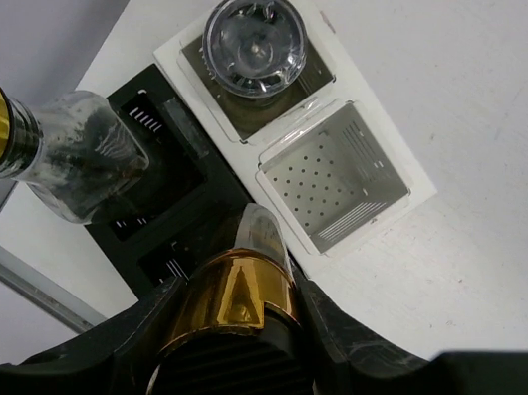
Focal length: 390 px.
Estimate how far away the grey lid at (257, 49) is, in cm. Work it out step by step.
Real span: about 6.2 cm
Edges: (202, 49), (306, 49)
Span in pixels = 306 - 202 = 104 px
Depth = focal length * real span / span in pixels = 390 * 6.2 / 104 = 23.2 cm
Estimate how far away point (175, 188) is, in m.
0.275
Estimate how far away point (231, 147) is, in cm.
26.5
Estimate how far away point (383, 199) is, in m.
0.296
